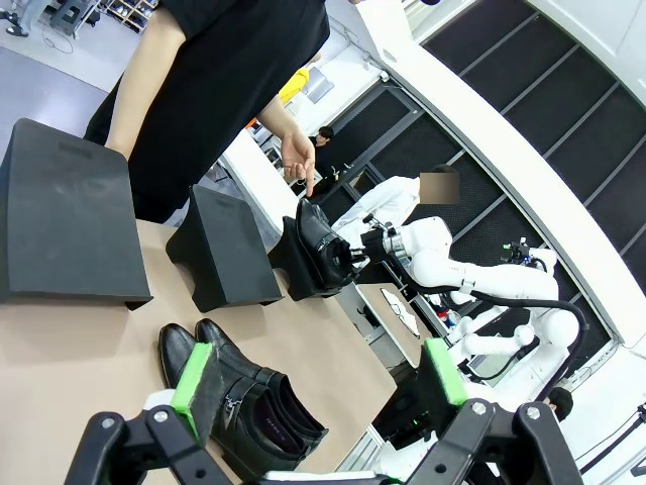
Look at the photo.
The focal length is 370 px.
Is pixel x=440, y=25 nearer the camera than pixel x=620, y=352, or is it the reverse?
Pixel x=620, y=352.
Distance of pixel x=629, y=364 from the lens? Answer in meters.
2.69 meters.
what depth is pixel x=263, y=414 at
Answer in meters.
0.45 meters.
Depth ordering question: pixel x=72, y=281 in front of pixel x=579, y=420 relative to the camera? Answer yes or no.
Yes.
